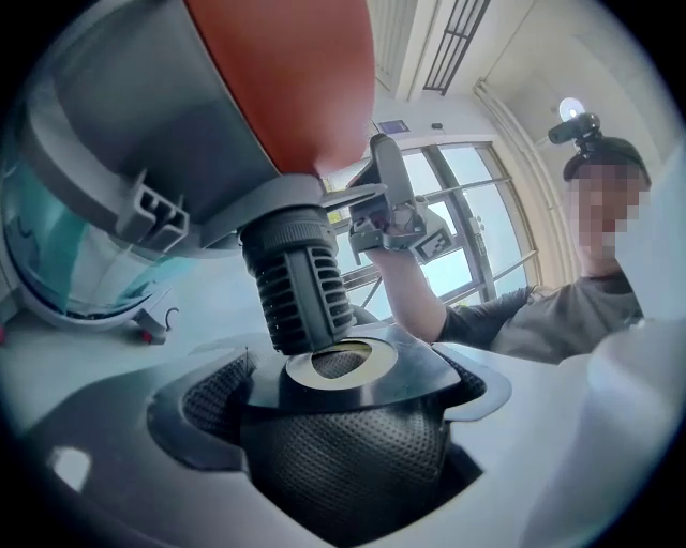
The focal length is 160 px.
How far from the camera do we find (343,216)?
2.298 m

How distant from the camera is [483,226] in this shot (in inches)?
84.10

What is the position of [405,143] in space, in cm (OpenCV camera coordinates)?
(103.0, -207.5, 208.6)

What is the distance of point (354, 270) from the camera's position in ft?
7.514

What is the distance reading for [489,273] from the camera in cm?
216.0

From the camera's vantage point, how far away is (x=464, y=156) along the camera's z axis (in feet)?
7.233

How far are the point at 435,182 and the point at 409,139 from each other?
815 millimetres

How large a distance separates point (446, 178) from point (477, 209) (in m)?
0.756

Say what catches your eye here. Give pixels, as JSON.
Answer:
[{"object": "dust bag", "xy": [343, 451]}]

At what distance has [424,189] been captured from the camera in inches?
89.97

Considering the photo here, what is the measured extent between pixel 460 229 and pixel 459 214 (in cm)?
25.0

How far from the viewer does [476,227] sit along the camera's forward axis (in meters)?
2.144

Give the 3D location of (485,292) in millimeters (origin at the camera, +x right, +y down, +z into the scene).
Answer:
(2436, 334, 2210)

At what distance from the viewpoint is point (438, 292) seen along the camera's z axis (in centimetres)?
225.0
